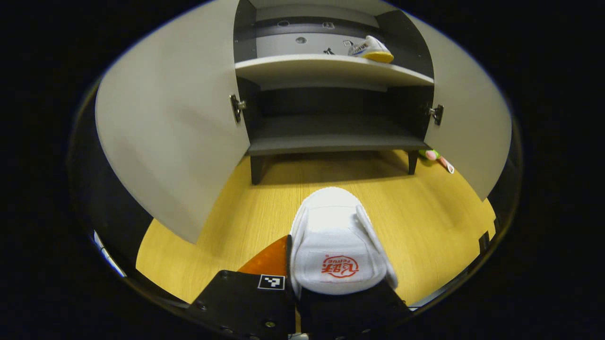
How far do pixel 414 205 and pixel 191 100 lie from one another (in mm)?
480

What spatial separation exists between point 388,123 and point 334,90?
24.3cm

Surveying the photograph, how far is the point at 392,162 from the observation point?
1.448 feet

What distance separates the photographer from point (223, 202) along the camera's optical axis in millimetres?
352

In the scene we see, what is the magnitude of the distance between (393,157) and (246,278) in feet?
1.82

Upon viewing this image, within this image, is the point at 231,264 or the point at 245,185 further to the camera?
the point at 245,185

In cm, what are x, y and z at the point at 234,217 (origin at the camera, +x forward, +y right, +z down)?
(31.3, -15.5, 12.0)

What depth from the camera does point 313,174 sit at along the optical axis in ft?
1.39

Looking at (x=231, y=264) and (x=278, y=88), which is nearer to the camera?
(x=231, y=264)

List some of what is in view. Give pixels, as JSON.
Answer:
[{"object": "white shoe", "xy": [337, 226]}]

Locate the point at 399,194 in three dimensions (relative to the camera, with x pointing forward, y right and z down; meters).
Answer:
(0.325, 0.250, 0.065)

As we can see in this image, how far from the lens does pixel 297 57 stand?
0.20 metres

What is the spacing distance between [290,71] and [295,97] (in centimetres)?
21.5

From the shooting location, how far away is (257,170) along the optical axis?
384mm

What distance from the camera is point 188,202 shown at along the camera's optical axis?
135 millimetres

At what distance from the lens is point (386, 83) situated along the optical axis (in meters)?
0.37

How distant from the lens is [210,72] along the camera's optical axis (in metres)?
0.14

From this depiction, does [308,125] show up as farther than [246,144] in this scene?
Yes
